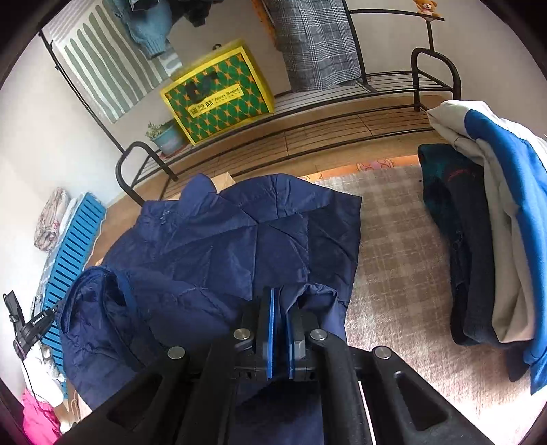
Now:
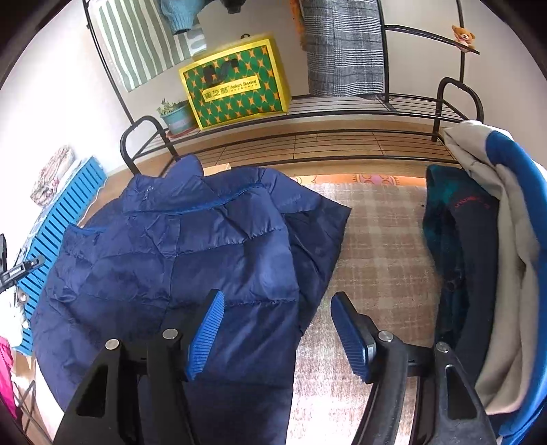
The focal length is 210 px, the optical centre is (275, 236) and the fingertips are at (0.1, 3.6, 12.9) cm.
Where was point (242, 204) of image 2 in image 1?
[266, 212]
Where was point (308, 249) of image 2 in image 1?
[335, 238]
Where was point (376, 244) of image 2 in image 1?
[388, 223]
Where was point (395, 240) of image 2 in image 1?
[402, 216]
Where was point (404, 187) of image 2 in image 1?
[400, 167]
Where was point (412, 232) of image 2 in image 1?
[415, 207]
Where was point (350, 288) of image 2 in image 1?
[375, 264]
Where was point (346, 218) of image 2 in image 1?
[359, 206]
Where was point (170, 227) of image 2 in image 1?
[201, 245]
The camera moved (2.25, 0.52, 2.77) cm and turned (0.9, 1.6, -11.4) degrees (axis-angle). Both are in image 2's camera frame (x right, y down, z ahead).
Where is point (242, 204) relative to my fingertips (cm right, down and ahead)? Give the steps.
In image 1: (266, 212)
Lens distortion: small
Without the rotation = (266, 212) rotated by (-0.9, -1.6, 11.4) degrees = (265, 213)
Shift in x = 265 - 242 = 23 px
Pixels from centre = 265 - 275 = -10 px
Depth = (focal length * move right - pixels from centre * move ahead) / shift = (210 * 2.25 - (-10) * 2.77) / 23 = (472.5 - (-27.7)) / 23 = 500.2 / 23 = 21.7 cm
Right of the camera = (x - centre x) * depth / focal length = (242 - 275) * 21.7 / 210 = -3.4 cm
Down from the camera = (y - centre y) * depth / focal length = (204 - 236) * 21.7 / 210 = -3.3 cm
Offset = (right, down, depth) - fingertips = (-3.4, -3.3, 21.7) - (0.1, 3.6, 12.9) = (-3.5, -6.9, 8.8) cm
Is that point where the fingertips would close? no
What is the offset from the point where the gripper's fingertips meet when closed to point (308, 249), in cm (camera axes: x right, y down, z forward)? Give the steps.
In image 1: (335, 238)
Lens distortion: too large to triangulate
Depth by eye ≈ 16.3 cm
Right of the camera = (x - centre x) * depth / focal length = (308 - 275) * 16.3 / 210 = 2.6 cm
Down from the camera = (y - centre y) * depth / focal length = (249 - 236) * 16.3 / 210 = 1.0 cm
Offset = (right, down, depth) - fingertips = (2.6, 1.0, 16.3) - (0.1, 3.6, 12.9) = (2.5, -2.6, 3.4) cm
Is that point where the fingertips would close? no
